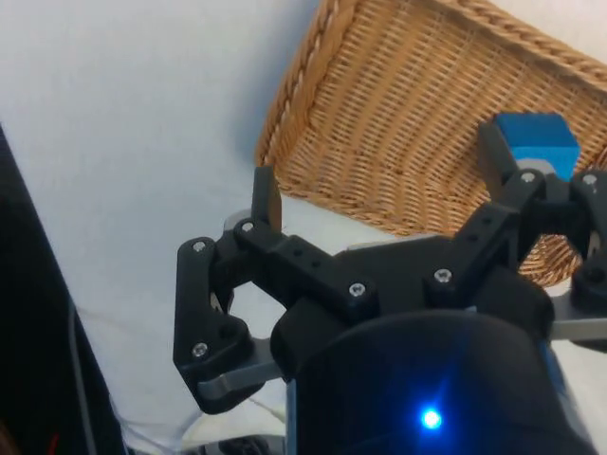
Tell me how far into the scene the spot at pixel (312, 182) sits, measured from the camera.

46.4 centimetres.

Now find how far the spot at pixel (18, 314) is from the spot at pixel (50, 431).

29.0 centimetres.

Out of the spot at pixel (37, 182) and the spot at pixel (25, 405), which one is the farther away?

The spot at pixel (25, 405).

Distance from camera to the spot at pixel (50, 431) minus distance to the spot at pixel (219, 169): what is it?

64.7 centimetres.

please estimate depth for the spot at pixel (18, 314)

102.0 centimetres.

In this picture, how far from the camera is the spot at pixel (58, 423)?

116.7 centimetres.

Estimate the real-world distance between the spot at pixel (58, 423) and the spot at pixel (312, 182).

95.9 centimetres.

